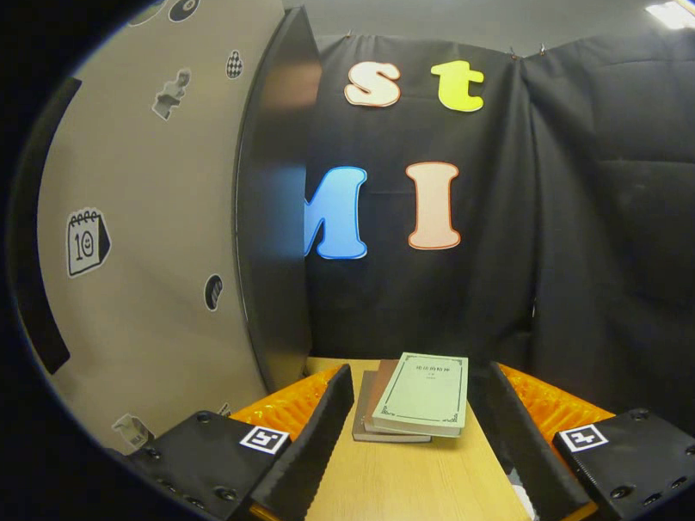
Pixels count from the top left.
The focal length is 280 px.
Has the point at [382, 340] got more than 2000mm of space between it and the camera? (yes/no)

no

Which is nearest the camera out of the point at [352, 254] and the point at [191, 233]?

point at [191, 233]

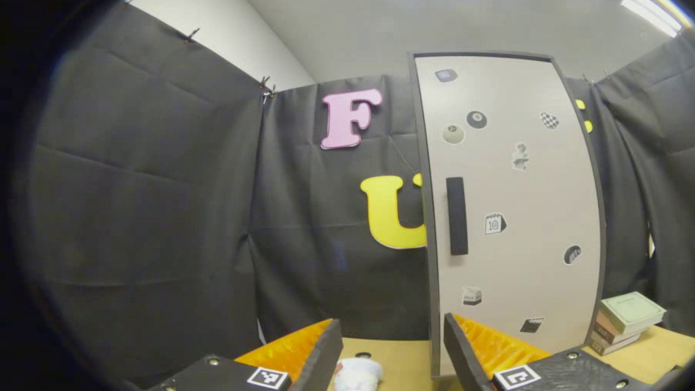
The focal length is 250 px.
Has the point at [403, 155] got more than 600mm of space between it and the camera? (yes/no)

yes

Which is nearest the camera out of the point at [433, 98] and the point at [250, 172]?

point at [433, 98]

